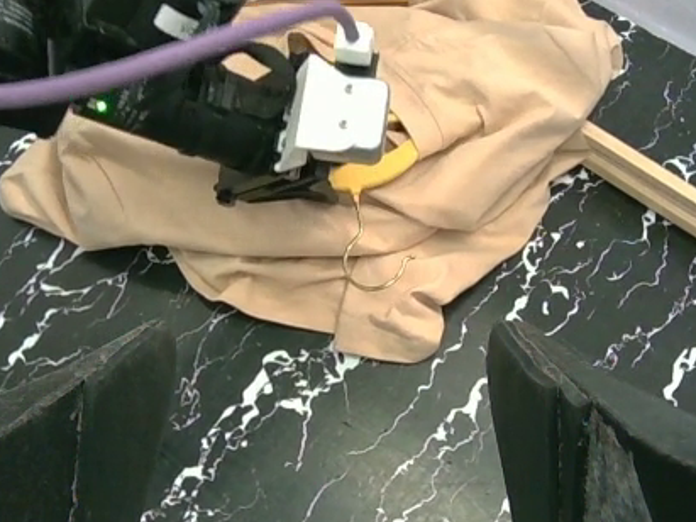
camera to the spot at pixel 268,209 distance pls roughly 20.3 inches
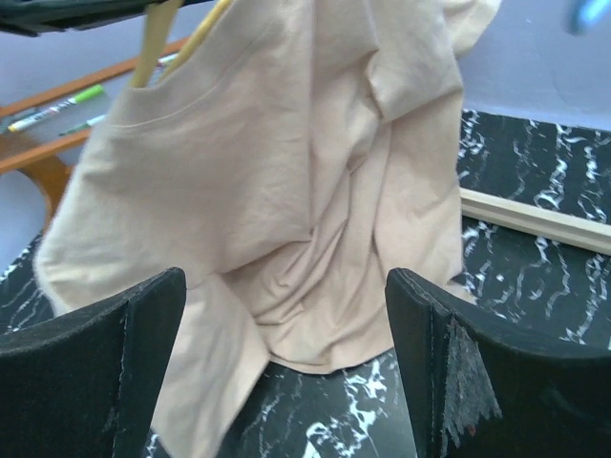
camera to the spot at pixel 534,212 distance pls roughly 16.4 inches
